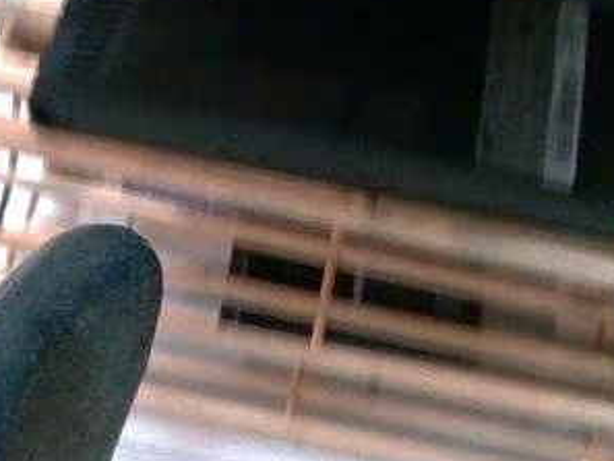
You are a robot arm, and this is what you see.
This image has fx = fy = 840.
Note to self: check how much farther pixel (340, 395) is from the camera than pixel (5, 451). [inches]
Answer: 23.5 inches
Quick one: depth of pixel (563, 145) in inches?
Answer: 10.9 inches
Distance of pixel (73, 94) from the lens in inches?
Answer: 11.4 inches
